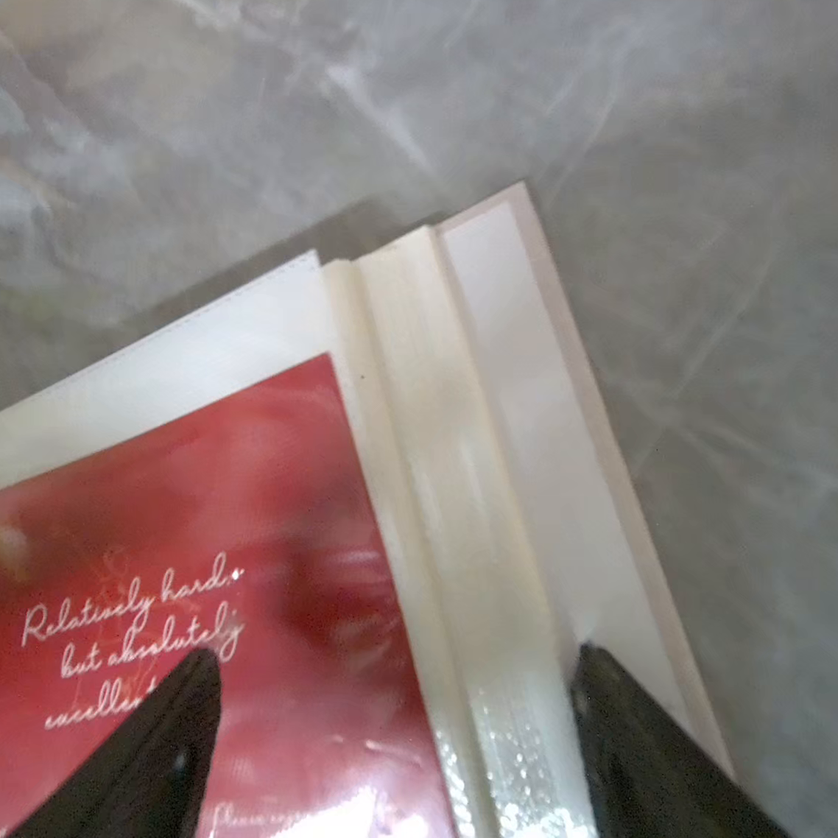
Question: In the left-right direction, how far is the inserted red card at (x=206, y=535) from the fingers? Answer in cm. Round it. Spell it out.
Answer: left by five centimetres

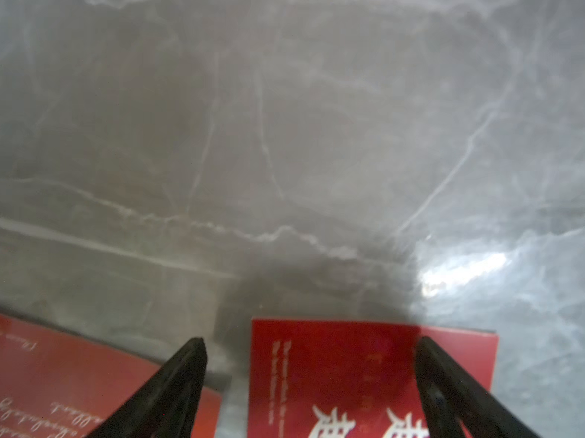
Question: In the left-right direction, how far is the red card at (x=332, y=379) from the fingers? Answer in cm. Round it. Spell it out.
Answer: right by one centimetre

